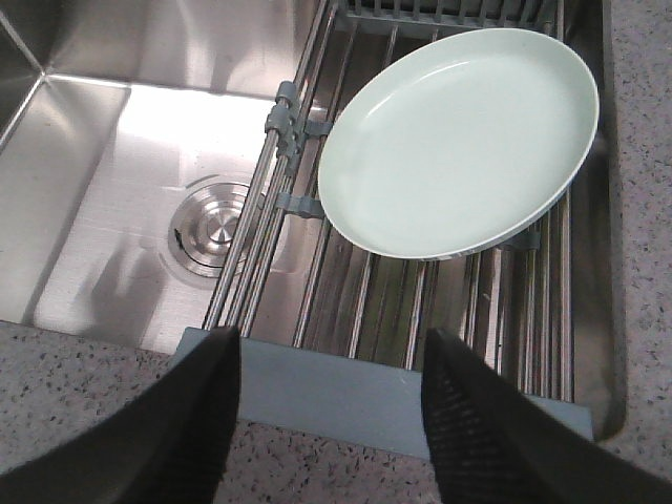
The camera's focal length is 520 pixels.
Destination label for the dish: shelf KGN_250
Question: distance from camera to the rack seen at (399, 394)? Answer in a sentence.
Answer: From the lens, the rack seen at (399, 394) is about 23.3 cm away.

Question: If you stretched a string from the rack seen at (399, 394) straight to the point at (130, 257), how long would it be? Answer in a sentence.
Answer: Measured in 3D, the distance from the rack seen at (399, 394) to the point at (130, 257) is 38.5 cm.

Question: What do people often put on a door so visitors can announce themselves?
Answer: A doorbell or knocker

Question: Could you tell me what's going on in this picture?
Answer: A white plate rests on a metal rack laid across a stainless steel sink set in a speckled counter, with two dark gripper fingers at the bottom edge.

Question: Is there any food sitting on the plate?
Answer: No, the plate is empty.

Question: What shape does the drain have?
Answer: The drain is round.

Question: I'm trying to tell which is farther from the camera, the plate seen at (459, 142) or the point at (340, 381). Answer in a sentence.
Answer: Of the plate seen at (459, 142) and the point at (340, 381), the camera is farther from the plate seen at (459, 142).

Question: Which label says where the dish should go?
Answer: The dish should go to shelf KGN_250.

